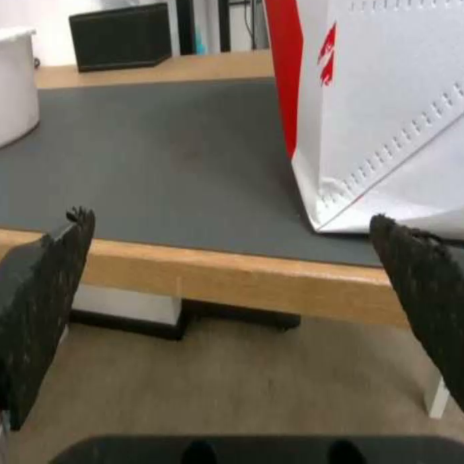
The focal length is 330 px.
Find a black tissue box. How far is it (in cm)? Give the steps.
Location: (122, 37)
Opposite edges: (74, 45), (170, 32)
Span in the image = √((170 − 74)² + (45 − 32)²) = 97 px
True span ≈ 22.7 cm
Distance from the camera = focal length × true span / span in the image = 330 × 22.7 / 97 = 77.2 cm
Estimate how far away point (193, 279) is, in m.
0.23
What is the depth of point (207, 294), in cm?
23.1
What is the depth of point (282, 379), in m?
1.04
